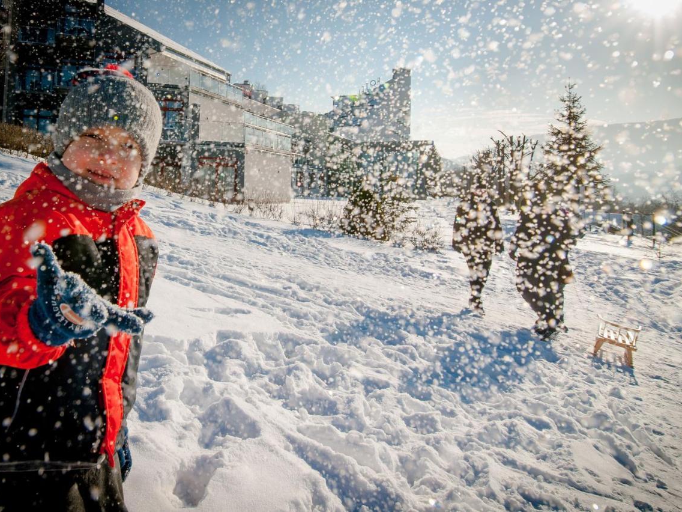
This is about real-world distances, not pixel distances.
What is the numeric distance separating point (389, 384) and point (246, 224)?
927cm

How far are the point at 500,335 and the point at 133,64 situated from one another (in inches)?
1144

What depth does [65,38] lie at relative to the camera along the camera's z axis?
2512 centimetres

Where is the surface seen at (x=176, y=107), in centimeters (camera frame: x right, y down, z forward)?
(-1096, -994, 2314)

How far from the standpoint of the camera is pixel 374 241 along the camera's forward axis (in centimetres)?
1319

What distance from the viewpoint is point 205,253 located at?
7755 mm

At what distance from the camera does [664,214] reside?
21011 millimetres

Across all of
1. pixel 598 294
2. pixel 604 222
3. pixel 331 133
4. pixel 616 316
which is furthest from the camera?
pixel 331 133

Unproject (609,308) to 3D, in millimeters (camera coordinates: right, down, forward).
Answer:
(7969, 1553, 9605)

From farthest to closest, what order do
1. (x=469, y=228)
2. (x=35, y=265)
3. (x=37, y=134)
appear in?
(x=37, y=134) > (x=469, y=228) > (x=35, y=265)

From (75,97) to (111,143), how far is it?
10.8 inches

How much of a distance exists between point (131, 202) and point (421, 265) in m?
9.95

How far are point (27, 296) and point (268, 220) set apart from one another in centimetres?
1278

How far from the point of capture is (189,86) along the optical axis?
22.9 m

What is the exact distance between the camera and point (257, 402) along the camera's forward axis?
120 inches

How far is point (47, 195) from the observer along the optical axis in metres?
1.15

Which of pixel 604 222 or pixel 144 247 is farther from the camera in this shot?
pixel 604 222

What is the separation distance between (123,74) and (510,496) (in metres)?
3.68

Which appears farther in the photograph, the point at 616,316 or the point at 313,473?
the point at 616,316

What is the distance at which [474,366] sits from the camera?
4608 millimetres

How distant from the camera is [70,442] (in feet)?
3.79

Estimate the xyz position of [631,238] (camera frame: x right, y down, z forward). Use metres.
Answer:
(17.50, -1.07, 19.41)

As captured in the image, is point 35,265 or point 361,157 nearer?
point 35,265
